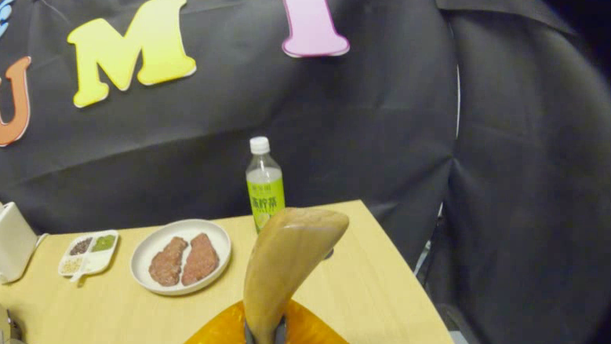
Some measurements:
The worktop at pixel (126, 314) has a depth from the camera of 262 millimeters.
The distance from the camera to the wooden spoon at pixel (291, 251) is 87 millimeters.
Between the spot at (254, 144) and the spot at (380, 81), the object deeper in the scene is the spot at (380, 81).
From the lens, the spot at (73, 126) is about 449 millimeters away.
